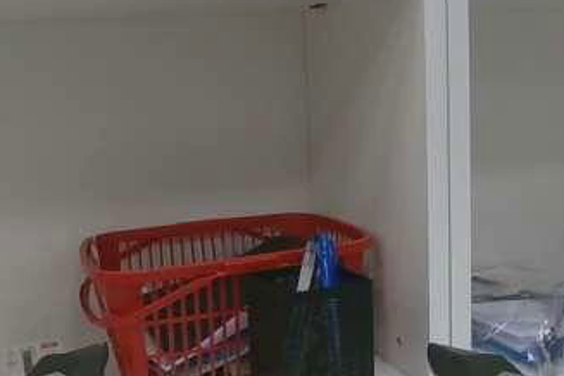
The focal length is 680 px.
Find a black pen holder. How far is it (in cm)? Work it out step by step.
Pixel: (311, 338)
Edge pixels: (250, 343), (372, 341)
Apparent span = sqrt((372 - 250)^2 + (343 - 341)^2) = 122 px
Actual span ≈ 9.2 cm
Depth = focal length * actual span / apparent span = 680 * 9.2 / 122 = 51.3 cm
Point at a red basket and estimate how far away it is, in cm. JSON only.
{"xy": [166, 283], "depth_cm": 52.5}
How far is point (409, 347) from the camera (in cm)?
56.7
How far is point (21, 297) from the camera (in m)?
0.668
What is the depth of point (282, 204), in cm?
73.3
